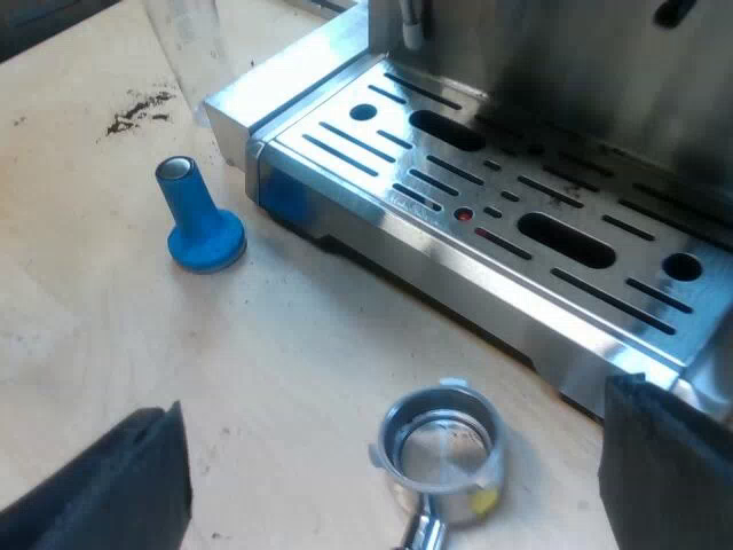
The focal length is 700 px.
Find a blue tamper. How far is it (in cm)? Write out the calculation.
Location: (202, 220)
Opposite edges: (192, 158), (211, 270)
Span in pixels = sqrt((211 - 192)^2 + (270 - 158)^2) = 114 px
Real span ≈ 7.3 cm
Distance from the camera = focal length * real span / span in pixels = 700 * 7.3 / 114 = 44.8 cm
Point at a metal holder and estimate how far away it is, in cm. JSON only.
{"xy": [442, 445], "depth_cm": 35.3}
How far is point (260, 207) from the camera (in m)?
0.49
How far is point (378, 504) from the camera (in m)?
0.35
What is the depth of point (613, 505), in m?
0.10
